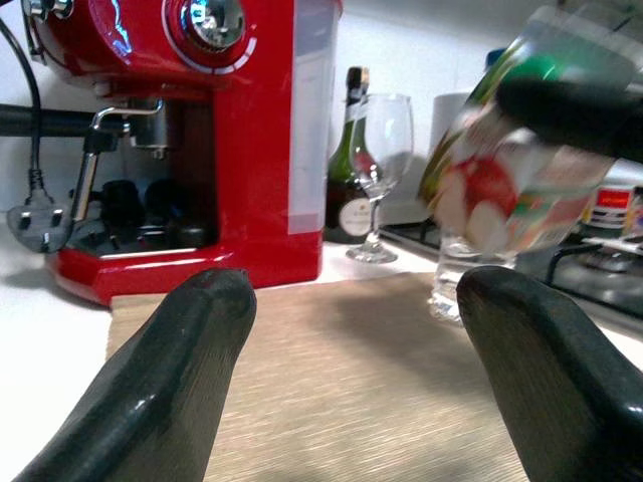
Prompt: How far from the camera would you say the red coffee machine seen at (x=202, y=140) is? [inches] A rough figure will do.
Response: 15 inches

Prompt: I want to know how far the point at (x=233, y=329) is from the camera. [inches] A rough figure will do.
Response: 3 inches

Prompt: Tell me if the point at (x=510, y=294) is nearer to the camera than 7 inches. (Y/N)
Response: Y

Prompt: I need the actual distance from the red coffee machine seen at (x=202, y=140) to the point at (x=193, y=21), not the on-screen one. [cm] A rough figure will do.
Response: 10 centimetres

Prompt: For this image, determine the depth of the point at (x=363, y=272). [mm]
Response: 453 millimetres

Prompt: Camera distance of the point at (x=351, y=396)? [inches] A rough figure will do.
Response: 9 inches

